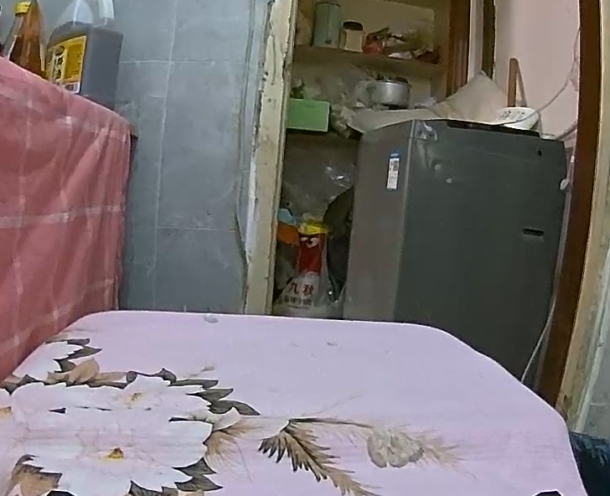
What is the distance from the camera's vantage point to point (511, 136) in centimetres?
130.0

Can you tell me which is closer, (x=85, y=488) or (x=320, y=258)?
(x=85, y=488)

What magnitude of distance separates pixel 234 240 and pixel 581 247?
0.736m

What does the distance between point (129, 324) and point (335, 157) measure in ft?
5.395

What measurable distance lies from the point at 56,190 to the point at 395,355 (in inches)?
15.12

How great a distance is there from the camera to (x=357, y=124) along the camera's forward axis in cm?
201.4

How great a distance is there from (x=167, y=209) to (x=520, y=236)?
0.948 meters

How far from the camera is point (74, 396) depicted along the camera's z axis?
0.326 m

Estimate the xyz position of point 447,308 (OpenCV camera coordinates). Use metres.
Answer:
(0.376, 0.153, 1.321)

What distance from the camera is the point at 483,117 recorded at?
1727 mm

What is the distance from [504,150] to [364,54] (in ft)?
3.332

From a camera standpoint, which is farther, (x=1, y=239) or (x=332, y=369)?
(x=332, y=369)

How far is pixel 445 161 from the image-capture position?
127.7 centimetres

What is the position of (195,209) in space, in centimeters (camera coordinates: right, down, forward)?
(-18.6, -6.9, 87.1)

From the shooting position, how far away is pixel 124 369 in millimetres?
399

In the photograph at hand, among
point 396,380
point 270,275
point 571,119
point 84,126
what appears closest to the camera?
point 396,380

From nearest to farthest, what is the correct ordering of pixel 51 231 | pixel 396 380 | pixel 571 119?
pixel 396 380
pixel 51 231
pixel 571 119

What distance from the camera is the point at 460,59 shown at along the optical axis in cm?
206.7

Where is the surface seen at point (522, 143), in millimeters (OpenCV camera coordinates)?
(588, -306, 1308)

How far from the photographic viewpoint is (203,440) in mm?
290

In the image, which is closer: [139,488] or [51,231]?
[139,488]

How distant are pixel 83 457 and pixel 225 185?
65.3 centimetres

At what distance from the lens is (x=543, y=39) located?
151.6cm
